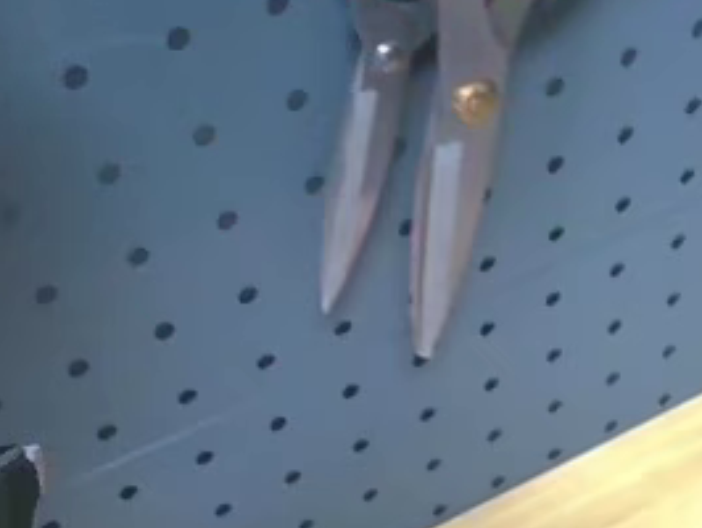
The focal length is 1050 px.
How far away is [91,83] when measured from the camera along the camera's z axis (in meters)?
0.23

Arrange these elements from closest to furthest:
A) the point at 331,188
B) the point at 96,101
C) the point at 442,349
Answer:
the point at 96,101 < the point at 331,188 < the point at 442,349

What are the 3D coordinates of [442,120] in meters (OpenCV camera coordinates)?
(0.021, -0.034, 0.255)

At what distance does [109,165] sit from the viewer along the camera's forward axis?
0.24 m

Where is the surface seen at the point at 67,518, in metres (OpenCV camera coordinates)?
(-0.082, 0.074, 0.292)

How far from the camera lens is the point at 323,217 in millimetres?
275

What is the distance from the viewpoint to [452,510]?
14.42 inches

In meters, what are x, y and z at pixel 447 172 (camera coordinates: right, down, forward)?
(0.023, -0.022, 0.261)

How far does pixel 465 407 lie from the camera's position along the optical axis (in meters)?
0.34

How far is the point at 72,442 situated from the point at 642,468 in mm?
203

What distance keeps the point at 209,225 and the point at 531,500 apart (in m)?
0.17

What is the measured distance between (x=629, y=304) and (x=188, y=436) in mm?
152

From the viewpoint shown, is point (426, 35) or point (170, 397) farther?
point (170, 397)

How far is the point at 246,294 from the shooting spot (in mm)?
278

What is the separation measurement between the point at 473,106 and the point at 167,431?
123mm

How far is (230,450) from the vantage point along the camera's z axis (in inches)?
12.02

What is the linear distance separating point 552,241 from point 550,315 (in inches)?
1.13

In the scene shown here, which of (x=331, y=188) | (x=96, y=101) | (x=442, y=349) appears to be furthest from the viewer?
(x=442, y=349)

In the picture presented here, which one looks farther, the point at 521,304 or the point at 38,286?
the point at 521,304

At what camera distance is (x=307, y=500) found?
33.2cm

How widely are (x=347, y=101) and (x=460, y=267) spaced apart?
53 mm

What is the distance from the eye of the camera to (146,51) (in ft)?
0.76

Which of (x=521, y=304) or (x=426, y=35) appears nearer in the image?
(x=426, y=35)
